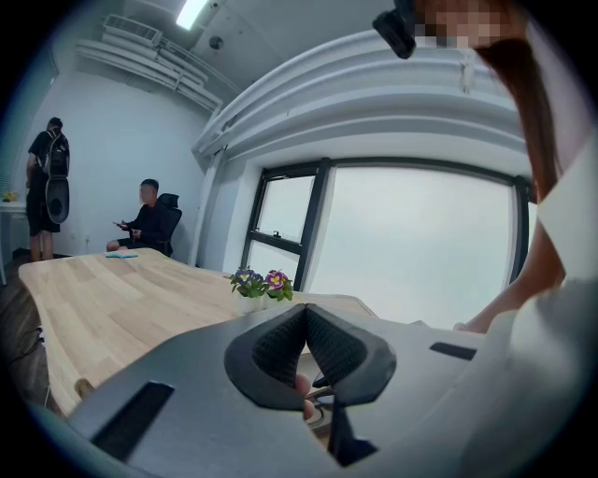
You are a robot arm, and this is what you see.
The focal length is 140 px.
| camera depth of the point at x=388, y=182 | 3.3 feet |
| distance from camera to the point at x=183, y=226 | 6.3 feet |
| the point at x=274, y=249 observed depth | 5.1 feet |
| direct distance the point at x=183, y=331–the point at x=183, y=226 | 7.7 feet |
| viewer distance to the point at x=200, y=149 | 5.8 feet |
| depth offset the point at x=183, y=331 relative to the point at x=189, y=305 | -0.3 feet |
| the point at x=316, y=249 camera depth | 4.1 feet |
